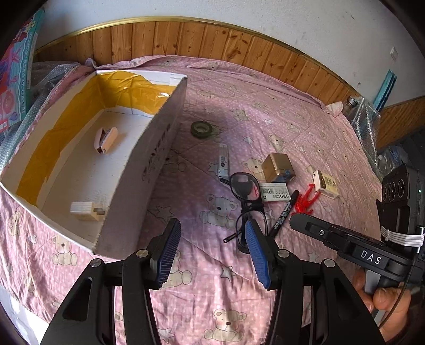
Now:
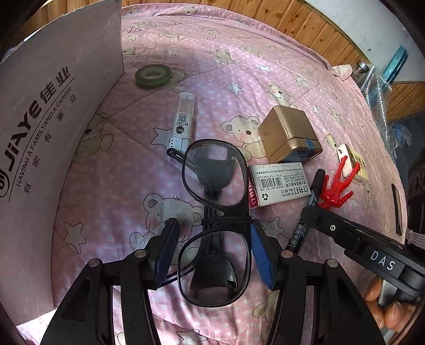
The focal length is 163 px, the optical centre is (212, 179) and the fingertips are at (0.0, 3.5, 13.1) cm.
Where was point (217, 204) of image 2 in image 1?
[247, 200]
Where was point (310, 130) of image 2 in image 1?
[289, 165]
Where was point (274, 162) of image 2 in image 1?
[269, 182]
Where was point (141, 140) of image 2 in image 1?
[202, 168]
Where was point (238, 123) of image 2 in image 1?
[251, 161]
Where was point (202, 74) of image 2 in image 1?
[229, 129]
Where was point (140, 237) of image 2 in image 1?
[205, 213]
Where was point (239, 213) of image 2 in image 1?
[258, 203]
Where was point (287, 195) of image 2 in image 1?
[276, 198]
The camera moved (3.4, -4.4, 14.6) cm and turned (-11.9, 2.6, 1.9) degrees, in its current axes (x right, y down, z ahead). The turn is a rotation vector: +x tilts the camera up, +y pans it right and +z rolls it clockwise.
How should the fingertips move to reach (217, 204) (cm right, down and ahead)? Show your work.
In image 1: (247, 200)
Lens distortion: small
Without the rotation = (247, 200) rotated by (11.9, -2.6, -1.9) degrees = (239, 165)
Shift in y = 165 - 204 = -39 px
Pixels from centre = 165 - 179 = -14 px
Depth = (focal length * move down - pixels from centre * move ahead) / shift = (163 * (-4.4) - (-14) * 14.6) / (-39) = (-717.2 - (-204.4)) / (-39) = -512.8 / (-39) = 13.1 cm
Right of the camera = (x - centre x) * depth / focal length = (217 - 212) * 13.1 / 163 = 0.4 cm
Down from the camera = (y - centre y) * depth / focal length = (204 - 179) * 13.1 / 163 = 2.0 cm
Offset = (right, down, depth) - fingertips = (0.4, 2.0, 13.1) - (0.0, 3.5, 13.1) = (0.4, -1.5, 0.0) cm
Would the fingertips close on that exact spot? maybe
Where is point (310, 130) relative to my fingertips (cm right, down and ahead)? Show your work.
In image 1: (289, 165)
Lens distortion: too large to triangulate
Depth by eye ~ 14.0 cm
Right of the camera ~ 10.1 cm
Down from the camera ~ -5.0 cm
Offset = (right, down, depth) - fingertips = (10.1, -5.0, 14.0) - (0.0, 3.5, 13.1) = (10.1, -8.5, 0.9) cm
Would the fingertips close on that exact spot? no
